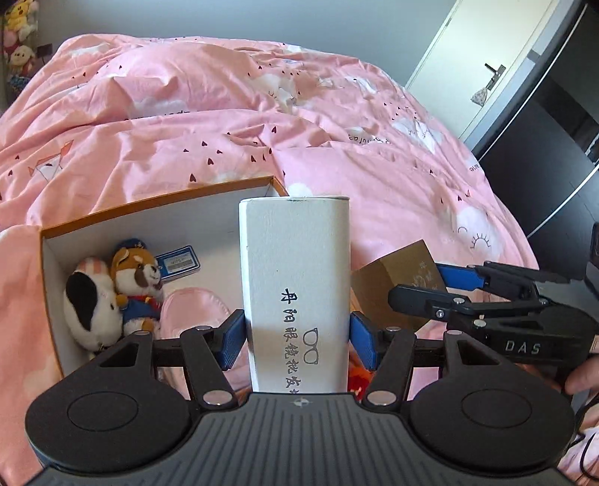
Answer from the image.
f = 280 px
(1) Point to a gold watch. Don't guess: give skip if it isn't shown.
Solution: skip
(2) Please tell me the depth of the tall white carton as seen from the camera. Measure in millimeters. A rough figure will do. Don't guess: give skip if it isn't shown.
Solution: The distance from the camera to the tall white carton is 112 millimetres.
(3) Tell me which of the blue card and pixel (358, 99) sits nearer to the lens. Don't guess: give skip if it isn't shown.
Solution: For the blue card versus pixel (358, 99), closer to the camera is the blue card.
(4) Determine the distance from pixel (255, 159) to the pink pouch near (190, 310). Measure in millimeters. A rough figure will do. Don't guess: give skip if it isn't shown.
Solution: A string stretched from pixel (255, 159) to the pink pouch near (190, 310) would measure 288 millimetres.
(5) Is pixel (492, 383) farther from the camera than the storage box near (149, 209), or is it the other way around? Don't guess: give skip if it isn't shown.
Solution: For pixel (492, 383) versus the storage box near (149, 209), the deeper object is the storage box near (149, 209).
